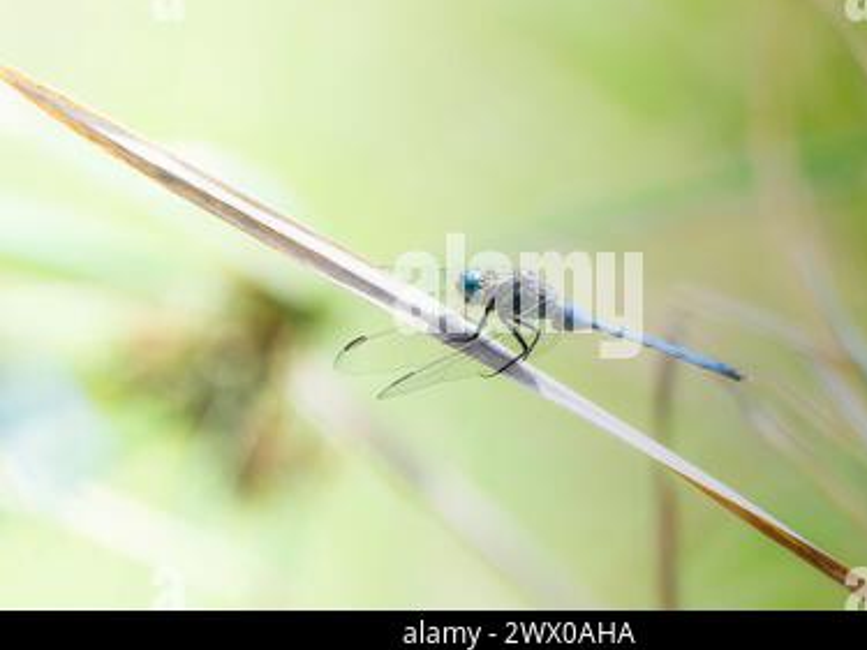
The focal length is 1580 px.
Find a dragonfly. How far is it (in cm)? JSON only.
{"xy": [512, 329], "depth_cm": 20.7}
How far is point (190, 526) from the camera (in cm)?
22.6
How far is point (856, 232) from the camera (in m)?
0.263
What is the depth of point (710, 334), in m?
0.255
